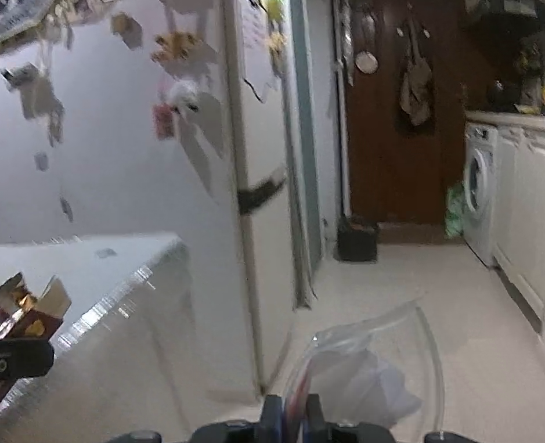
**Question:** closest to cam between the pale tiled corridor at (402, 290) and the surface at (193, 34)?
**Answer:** the surface at (193, 34)

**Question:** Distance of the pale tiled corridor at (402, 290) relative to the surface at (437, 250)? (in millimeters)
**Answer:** approximately 712 millimeters

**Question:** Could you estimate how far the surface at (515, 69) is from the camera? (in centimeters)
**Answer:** approximately 270.7 centimeters

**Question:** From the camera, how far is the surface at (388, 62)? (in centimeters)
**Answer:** approximately 294.2 centimeters

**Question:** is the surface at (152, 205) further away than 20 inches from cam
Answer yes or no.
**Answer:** yes

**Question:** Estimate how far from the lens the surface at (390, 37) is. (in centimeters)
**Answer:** approximately 290.2 centimeters

